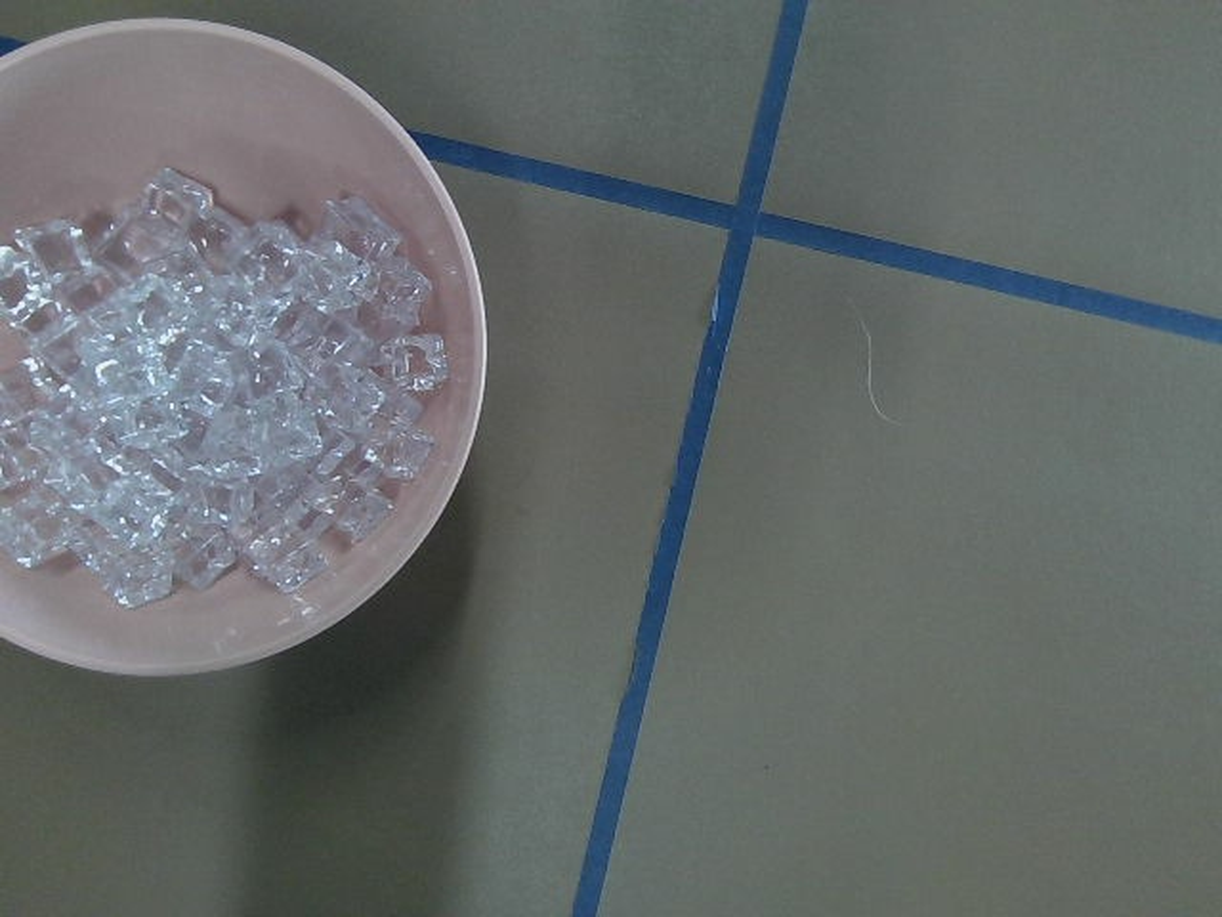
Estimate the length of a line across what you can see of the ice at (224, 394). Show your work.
Actual size ≈ 13.8 cm
Edge pixels: (224, 211), (224, 574)
Apparent size = 574 - 211 = 363 px
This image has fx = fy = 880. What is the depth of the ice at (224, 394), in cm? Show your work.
Depth = focal length · actual size / apparent size = 880 · 13.8 / 363 = 33.5 cm
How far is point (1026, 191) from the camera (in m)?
0.37
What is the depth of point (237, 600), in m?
0.32
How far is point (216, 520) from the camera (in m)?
0.32
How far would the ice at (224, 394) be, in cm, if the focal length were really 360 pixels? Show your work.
Depth = focal length · actual size / apparent size = 360 · 13.8 / 363 = 13.7 cm
